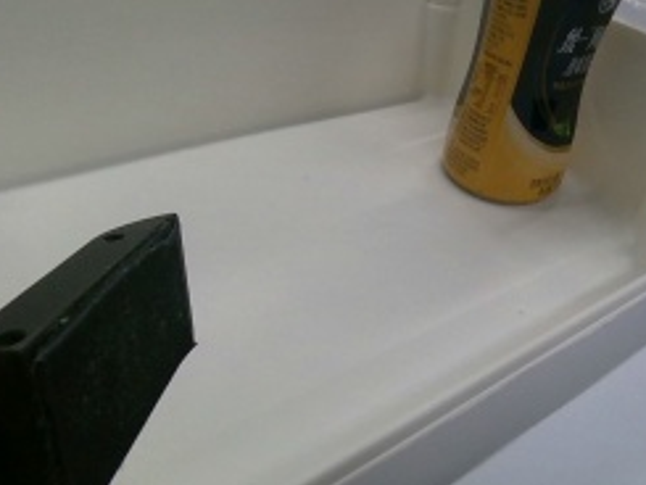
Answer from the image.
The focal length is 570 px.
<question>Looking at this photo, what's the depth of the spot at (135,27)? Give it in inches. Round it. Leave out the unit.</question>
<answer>10</answer>
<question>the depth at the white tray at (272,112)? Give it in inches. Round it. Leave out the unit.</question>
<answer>12</answer>
